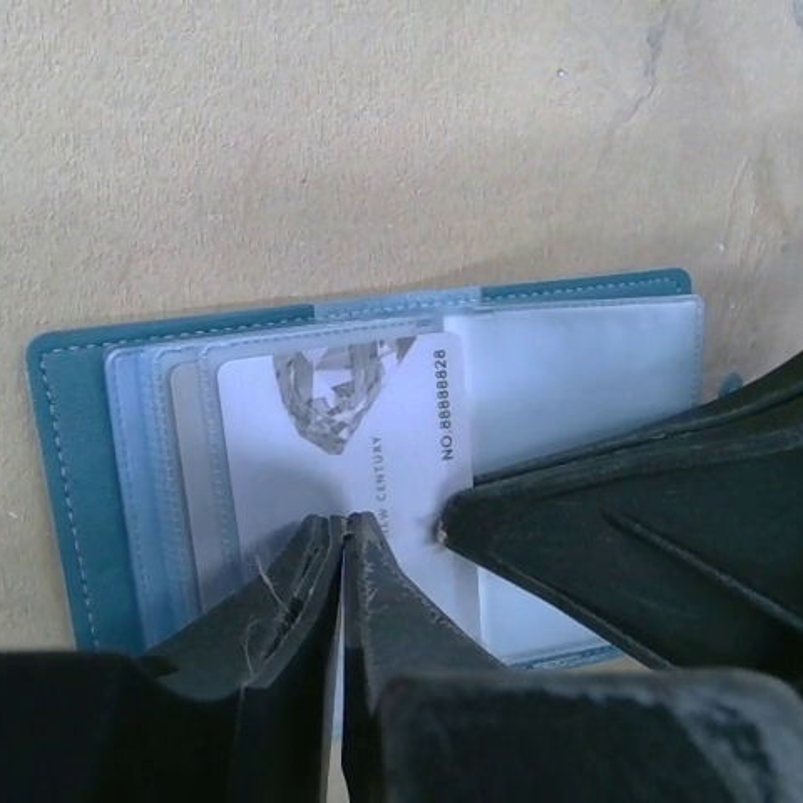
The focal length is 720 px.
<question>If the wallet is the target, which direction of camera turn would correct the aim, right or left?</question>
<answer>Left.</answer>
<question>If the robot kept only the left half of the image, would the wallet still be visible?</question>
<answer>Yes.</answer>
